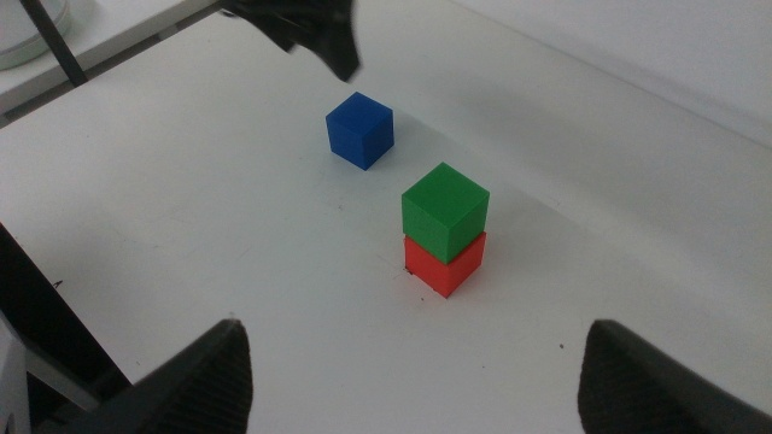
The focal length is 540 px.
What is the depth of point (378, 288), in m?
0.49
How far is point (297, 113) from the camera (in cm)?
64.0
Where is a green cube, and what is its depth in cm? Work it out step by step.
Position in the image: (446, 200)
Edges: (413, 186), (477, 236)
Span in pixels = sqrt((477 - 413)^2 + (236 - 186)^2) = 81 px
Real span: about 6.8 cm
Distance = focal length * real span / span in pixels = 540 * 6.8 / 81 = 45.3 cm
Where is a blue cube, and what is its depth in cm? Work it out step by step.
Position in the image: (360, 122)
Edges: (331, 113), (389, 146)
Span in pixels = sqrt((389 - 331)^2 + (146 - 113)^2) = 67 px
Real span: about 7.3 cm
Distance = focal length * real span / span in pixels = 540 * 7.3 / 67 = 58.8 cm
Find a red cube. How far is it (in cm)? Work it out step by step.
Position in the image: (443, 276)
Edges: (407, 268), (480, 263)
Span in pixels = sqrt((480 - 407)^2 + (268 - 263)^2) = 73 px
Real span: about 6.6 cm
Distance = focal length * real span / span in pixels = 540 * 6.6 / 73 = 48.8 cm
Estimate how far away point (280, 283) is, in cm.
49.8
